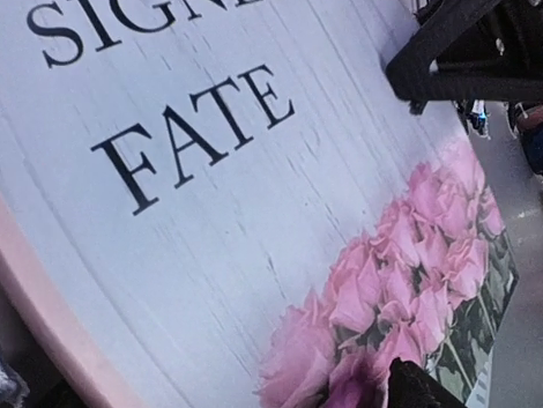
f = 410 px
* **Euclidean the point at 519,42–the point at 231,363 (centimeters):** 13.9
* **the point at 357,172 camera depth (centimeters):** 12.0
* **the point at 172,32 observed depth (centimeters):** 9.0
* **distance the point at 483,79 to the point at 403,60 (centimeters):** 3.0
* **nearer item, the point at 231,363 vs the point at 483,79:** point at 231,363
* **Euclidean distance the point at 525,306 to the point at 357,172 (centimeters):** 35.5
* **the point at 519,42 depth from viewpoint (centimeters):** 12.1
